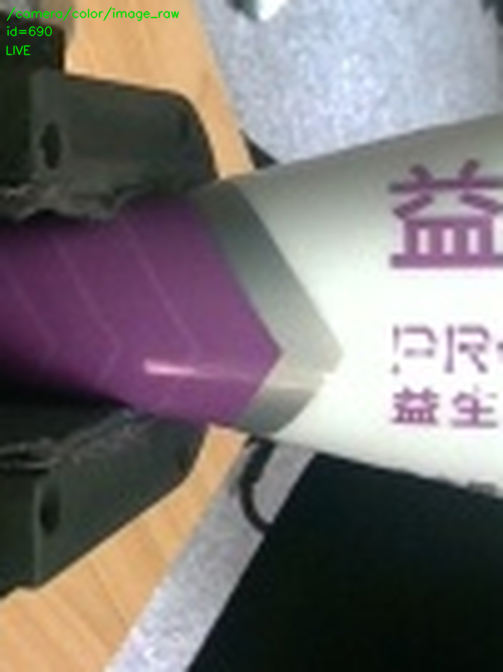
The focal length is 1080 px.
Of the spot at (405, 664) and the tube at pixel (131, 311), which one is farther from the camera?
The spot at (405, 664).
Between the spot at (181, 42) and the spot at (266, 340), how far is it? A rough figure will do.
0.37m.
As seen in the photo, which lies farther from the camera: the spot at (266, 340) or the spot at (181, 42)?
The spot at (181, 42).
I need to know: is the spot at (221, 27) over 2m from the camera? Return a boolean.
False
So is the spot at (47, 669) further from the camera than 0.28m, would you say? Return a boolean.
True
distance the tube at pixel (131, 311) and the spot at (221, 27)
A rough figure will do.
1.43m.
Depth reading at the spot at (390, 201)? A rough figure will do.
0.08m.
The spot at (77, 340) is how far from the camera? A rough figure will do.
0.09m.
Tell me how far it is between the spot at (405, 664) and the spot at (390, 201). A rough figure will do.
1.27m.
